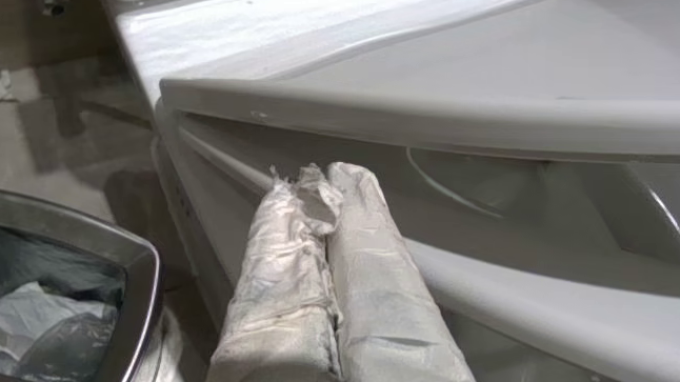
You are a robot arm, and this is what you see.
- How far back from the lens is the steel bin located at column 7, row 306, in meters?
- Around 0.649 m.
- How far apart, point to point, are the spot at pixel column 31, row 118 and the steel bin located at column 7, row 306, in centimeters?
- 35.8 cm or so.
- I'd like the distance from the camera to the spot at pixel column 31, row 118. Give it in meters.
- Maybe 0.915 m.
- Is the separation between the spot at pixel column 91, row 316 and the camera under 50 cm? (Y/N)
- N
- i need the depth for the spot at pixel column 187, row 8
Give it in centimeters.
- Roughly 52.3 cm.
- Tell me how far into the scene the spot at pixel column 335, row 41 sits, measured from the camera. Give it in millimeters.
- Estimated at 531 mm.
